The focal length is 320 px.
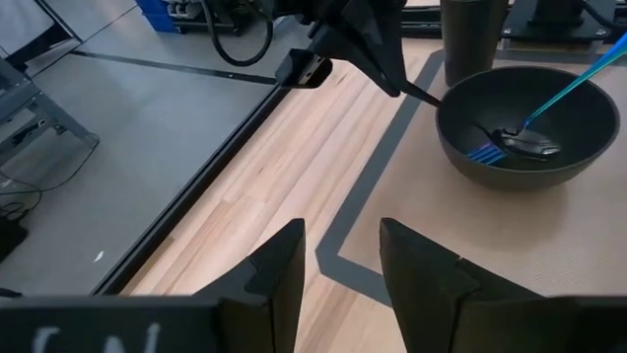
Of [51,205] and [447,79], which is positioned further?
[51,205]

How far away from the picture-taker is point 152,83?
9.193 feet

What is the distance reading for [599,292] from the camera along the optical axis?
260mm

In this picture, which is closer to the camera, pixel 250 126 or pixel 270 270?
pixel 270 270

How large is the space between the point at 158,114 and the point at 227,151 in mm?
2229

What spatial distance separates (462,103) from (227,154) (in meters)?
0.336

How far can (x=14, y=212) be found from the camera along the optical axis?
2.085 meters

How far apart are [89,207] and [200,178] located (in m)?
1.903

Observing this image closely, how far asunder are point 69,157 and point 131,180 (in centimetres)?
80.8

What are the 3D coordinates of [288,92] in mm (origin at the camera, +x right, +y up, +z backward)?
(-45, 151, -573)

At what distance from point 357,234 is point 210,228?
19.8 centimetres

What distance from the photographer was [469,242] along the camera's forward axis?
0.316 metres

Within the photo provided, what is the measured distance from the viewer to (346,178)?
411 millimetres

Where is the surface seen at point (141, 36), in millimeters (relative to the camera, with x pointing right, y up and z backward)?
(-1962, 1592, -3639)

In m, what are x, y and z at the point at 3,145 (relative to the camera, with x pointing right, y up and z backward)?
(-2.157, 0.216, -2.217)

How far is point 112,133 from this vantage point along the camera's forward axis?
2430 millimetres

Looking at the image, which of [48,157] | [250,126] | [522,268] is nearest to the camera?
[522,268]

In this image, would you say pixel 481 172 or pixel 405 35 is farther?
pixel 405 35

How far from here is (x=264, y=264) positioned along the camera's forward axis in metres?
0.072

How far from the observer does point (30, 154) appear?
2.572 metres

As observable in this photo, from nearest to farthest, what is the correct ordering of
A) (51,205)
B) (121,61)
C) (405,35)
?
1. (405,35)
2. (51,205)
3. (121,61)

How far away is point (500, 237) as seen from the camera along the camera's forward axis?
1.019 feet

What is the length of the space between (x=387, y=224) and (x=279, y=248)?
0.119 feet
